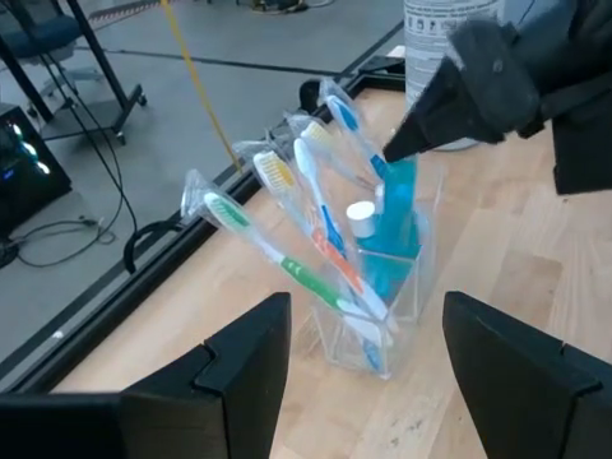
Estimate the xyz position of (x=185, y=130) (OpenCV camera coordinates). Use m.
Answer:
(-0.734, -0.604, 2.570)

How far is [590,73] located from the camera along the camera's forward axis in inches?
8.36

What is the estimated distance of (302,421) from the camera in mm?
299

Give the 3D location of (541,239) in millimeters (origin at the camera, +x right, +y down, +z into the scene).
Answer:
(225, 9, 382)

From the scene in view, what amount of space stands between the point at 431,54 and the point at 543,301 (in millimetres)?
280

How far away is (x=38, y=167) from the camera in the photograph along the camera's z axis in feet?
7.137

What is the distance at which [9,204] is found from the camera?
2.103m

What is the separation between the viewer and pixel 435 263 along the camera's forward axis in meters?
0.384

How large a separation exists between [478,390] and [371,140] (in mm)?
261

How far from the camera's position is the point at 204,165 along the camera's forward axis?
223.9 cm

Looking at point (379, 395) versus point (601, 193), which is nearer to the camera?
point (379, 395)

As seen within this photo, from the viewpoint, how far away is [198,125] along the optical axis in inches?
101.90

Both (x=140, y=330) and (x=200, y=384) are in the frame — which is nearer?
(x=200, y=384)

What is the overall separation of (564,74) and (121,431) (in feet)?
0.847

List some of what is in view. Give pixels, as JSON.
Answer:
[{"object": "clear cup", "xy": [370, 300]}]

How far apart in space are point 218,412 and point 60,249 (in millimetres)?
2162

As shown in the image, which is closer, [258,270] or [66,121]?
[258,270]

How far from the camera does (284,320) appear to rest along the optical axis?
93 mm
